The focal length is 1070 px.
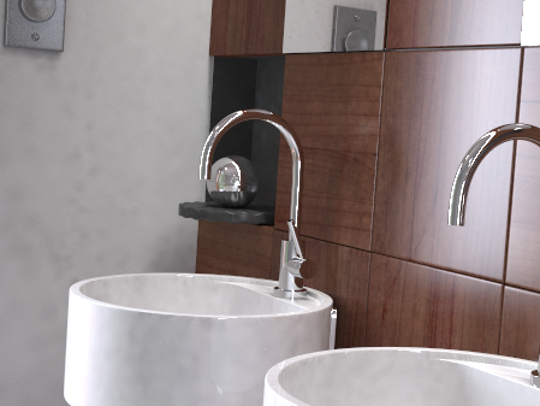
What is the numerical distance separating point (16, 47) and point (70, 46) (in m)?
0.10

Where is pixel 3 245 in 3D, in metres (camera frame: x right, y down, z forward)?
(-0.49, 0.08, 2.05)

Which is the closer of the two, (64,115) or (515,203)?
(515,203)

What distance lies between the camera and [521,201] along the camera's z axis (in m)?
1.38

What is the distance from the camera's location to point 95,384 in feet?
5.20

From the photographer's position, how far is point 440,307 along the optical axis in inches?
60.1

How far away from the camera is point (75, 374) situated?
163 cm

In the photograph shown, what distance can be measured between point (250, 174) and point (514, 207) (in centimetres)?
74

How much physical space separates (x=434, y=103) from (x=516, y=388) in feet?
1.54

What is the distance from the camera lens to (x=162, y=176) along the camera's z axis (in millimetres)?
2186

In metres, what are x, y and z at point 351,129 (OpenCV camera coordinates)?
(0.13, -0.12, 1.74)

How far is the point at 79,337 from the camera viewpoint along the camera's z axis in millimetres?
1617

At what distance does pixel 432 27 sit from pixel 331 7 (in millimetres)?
281

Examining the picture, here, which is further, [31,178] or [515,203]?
[31,178]

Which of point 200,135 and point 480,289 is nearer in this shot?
point 480,289

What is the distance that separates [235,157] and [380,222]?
1.56 ft

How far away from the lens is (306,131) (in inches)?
73.5

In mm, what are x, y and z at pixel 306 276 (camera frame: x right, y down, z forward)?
(60, 121, 1759)

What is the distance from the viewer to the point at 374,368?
4.47 ft

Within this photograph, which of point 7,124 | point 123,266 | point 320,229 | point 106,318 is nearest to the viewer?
point 106,318

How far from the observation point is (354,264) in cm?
173

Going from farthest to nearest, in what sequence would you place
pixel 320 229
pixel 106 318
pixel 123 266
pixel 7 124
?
pixel 123 266 → pixel 7 124 → pixel 320 229 → pixel 106 318

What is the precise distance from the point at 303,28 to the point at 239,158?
31 cm
